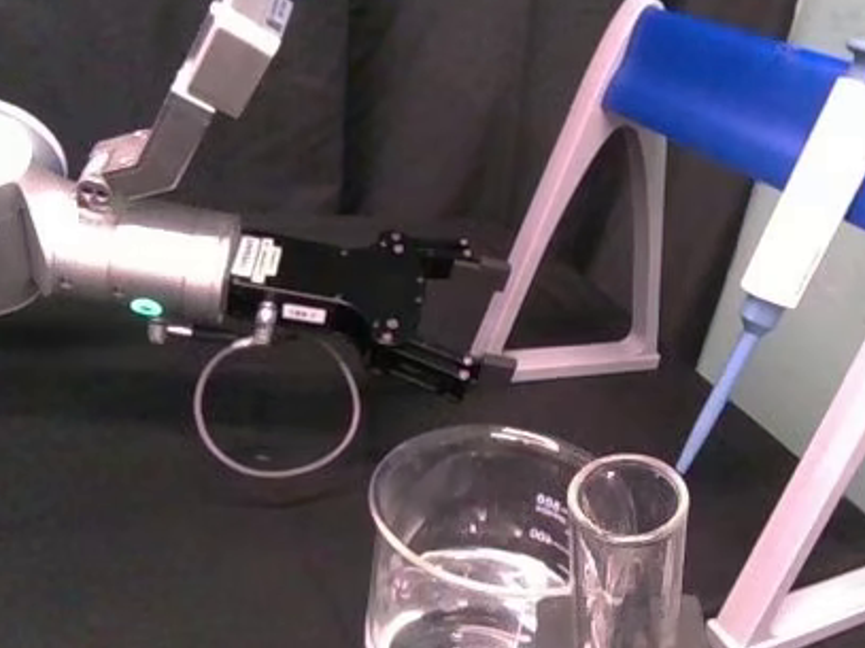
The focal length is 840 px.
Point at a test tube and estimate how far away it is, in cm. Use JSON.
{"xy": [630, 500], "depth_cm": 13.2}
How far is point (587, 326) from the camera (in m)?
0.75
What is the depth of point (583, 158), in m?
0.57
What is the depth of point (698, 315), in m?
1.09
